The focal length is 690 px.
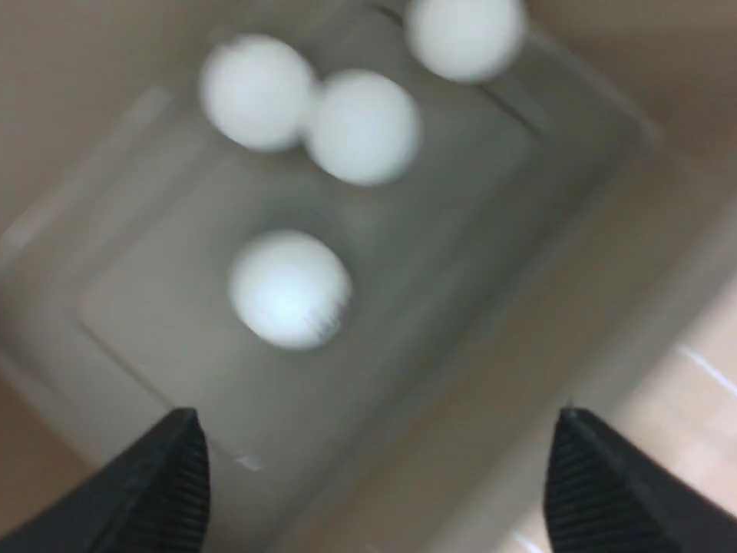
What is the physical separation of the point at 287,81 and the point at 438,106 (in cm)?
6.7

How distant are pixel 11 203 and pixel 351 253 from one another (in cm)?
13.3

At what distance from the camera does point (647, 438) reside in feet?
0.858

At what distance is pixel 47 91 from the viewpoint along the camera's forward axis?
24.2 centimetres

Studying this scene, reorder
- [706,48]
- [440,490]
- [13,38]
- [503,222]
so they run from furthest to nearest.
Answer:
[503,222], [706,48], [13,38], [440,490]

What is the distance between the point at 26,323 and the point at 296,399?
0.107 meters

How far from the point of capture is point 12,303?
0.266m

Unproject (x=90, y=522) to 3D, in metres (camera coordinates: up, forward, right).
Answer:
(-0.028, 0.079, -0.032)

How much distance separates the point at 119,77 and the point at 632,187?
20.1 centimetres

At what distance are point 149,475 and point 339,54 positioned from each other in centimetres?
23.3

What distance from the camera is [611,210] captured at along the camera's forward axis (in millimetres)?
271

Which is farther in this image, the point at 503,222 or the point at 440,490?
the point at 503,222

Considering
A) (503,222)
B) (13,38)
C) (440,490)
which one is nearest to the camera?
(440,490)

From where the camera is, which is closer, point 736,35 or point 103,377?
point 736,35

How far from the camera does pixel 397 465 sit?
0.238m

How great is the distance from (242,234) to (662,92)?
172mm

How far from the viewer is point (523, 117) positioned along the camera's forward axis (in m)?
0.286

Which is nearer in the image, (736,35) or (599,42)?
(736,35)

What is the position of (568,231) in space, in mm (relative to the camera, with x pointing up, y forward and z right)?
(18, 276, 79)

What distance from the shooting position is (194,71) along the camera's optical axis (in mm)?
287

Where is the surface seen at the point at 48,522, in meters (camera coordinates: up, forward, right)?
(-0.028, 0.079, -0.037)

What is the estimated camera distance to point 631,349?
175 mm

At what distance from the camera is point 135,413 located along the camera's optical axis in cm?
25.9
